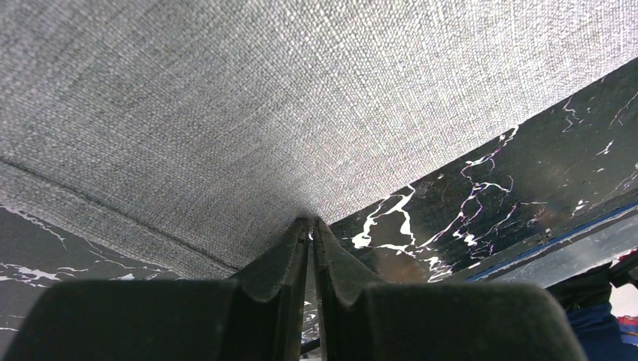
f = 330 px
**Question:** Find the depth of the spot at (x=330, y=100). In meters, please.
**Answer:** 0.096 m.

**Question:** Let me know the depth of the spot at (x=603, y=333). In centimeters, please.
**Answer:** 85.4 cm.

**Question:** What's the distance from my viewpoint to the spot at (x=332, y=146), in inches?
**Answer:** 4.4 in.

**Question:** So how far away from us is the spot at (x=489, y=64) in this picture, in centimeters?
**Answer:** 10.3 cm.

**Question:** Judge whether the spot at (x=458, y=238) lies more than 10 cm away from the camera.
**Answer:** Yes.

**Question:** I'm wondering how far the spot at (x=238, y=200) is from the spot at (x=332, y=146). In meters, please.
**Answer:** 0.039 m.

